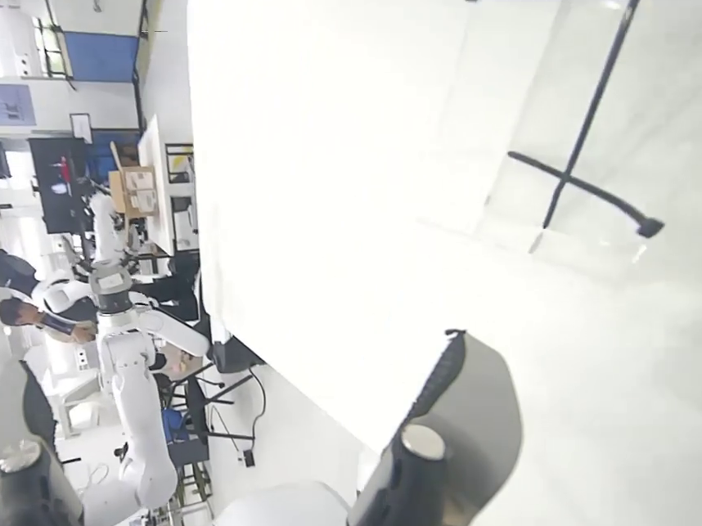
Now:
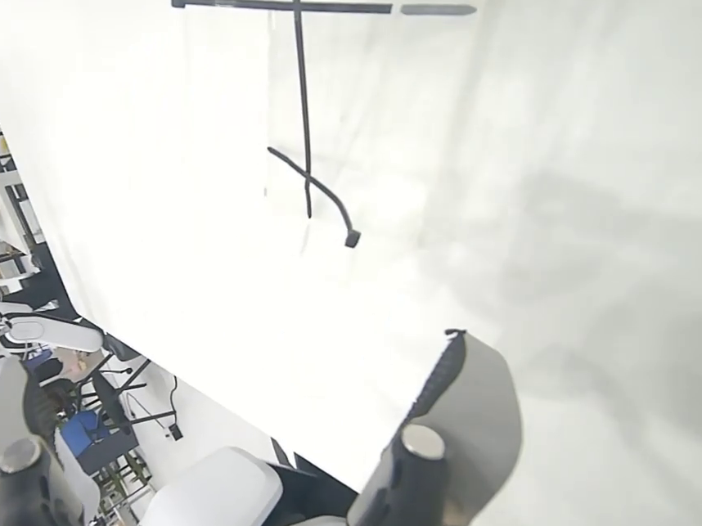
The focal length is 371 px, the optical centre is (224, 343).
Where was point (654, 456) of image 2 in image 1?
out of view
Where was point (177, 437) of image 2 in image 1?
[249, 463]
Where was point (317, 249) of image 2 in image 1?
[542, 263]
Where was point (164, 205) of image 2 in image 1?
[349, 211]
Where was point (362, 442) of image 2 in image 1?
[535, 499]
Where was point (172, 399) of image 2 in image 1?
[255, 424]
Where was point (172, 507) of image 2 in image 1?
[250, 518]
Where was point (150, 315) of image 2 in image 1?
[291, 320]
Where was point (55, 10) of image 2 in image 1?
[293, 32]
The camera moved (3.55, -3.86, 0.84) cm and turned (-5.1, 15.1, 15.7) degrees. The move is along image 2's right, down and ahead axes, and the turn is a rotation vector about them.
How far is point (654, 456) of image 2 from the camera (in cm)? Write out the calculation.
In image 1: out of view, so can't triangulate
Depth by eye ~ 11.8 cm
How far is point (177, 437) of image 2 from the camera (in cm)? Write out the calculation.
In image 1: (249, 463)
Lens distortion: small
Without the rotation = (249, 463) rotated by (5.1, -15.1, -15.7) degrees = (179, 431)
Parallax in y = 431 - 437 = -6 px, too small to triangulate
Depth by eye ~ 342.8 cm
